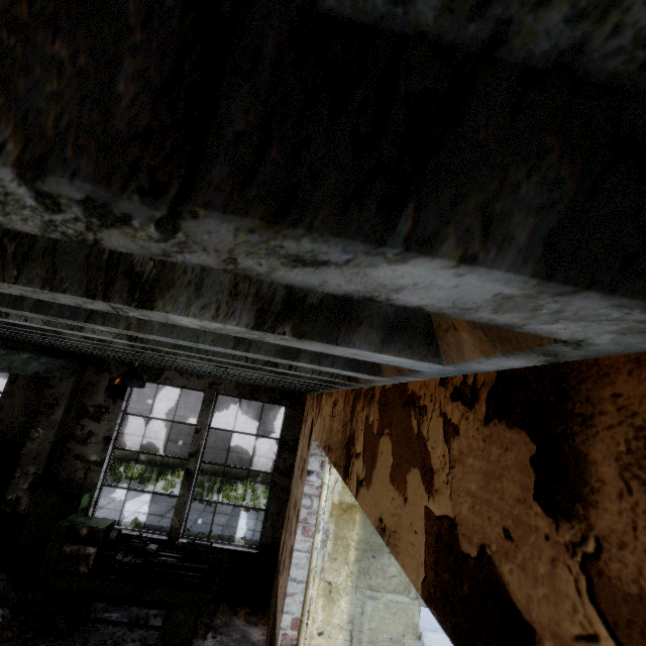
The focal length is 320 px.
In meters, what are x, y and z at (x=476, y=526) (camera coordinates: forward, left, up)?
(0.71, -0.34, -0.45)

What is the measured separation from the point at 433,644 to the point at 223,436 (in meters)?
12.5

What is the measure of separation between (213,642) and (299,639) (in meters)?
2.87

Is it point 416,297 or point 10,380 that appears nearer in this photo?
point 416,297

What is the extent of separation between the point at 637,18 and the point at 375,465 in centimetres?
155

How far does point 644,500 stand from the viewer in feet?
1.33

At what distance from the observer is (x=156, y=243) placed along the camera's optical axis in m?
0.37

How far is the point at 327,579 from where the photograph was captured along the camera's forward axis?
4.18 metres

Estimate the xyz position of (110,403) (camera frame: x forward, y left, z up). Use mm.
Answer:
(7402, 4869, -1839)

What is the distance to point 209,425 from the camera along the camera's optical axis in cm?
763

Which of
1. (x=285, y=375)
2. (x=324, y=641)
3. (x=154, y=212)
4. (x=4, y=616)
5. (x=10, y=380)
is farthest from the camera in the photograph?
(x=10, y=380)

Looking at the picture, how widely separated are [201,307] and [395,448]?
956 mm

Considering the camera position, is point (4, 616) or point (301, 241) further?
point (4, 616)

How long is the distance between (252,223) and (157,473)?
699 inches

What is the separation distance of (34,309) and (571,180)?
5.32 ft

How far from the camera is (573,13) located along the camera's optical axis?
24 centimetres

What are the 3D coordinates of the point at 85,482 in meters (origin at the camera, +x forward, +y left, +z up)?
(7.00, 5.15, -3.47)

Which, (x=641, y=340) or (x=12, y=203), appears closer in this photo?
(x=12, y=203)

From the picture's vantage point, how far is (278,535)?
23.5 ft

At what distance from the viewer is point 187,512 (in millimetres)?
7184

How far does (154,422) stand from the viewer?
1656cm

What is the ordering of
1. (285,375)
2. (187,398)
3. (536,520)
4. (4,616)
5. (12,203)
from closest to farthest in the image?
(12,203)
(536,520)
(285,375)
(4,616)
(187,398)

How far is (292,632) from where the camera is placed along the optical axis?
407 cm
